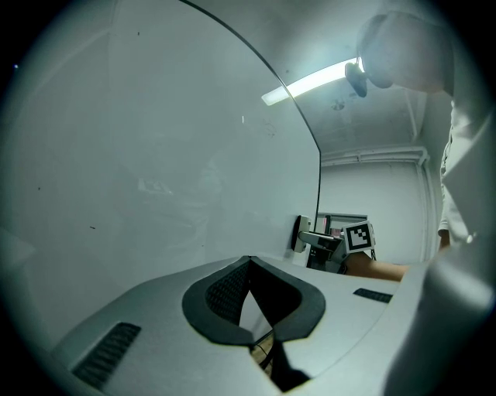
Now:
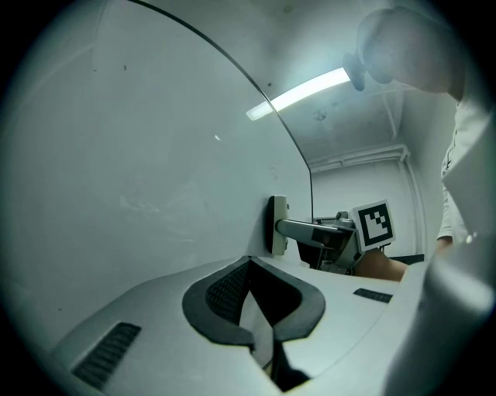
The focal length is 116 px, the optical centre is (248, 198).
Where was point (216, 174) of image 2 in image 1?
[200, 108]
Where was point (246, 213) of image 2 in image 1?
[228, 152]
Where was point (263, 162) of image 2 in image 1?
[258, 116]
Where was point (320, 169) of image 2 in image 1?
[335, 163]
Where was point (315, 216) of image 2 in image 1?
[322, 212]
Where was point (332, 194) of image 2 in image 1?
[345, 190]
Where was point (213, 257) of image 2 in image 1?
[180, 179]
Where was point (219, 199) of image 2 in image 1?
[199, 128]
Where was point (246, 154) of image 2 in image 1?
[237, 103]
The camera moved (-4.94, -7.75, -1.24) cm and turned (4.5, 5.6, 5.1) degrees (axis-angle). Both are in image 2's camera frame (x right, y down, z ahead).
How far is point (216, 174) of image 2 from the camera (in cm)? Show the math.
In image 1: (200, 108)
Lens distortion: too large to triangulate
Depth ≈ 14.7 cm
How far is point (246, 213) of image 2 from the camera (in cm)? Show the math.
In image 1: (228, 152)
Lens distortion: small
Without the rotation = (228, 152) rotated by (-4.5, -5.6, -5.1) degrees = (213, 164)
Shift in y = 164 - 213 = -49 px
Pixels from centre = 164 - 198 = -34 px
Depth = (focal length * move down - pixels from centre * move ahead) / shift = (116 * (-7.75) - (-34) * (-1.24)) / (-49) = (-899 - 42.16) / (-49) = -941.16 / (-49) = 19.2 cm
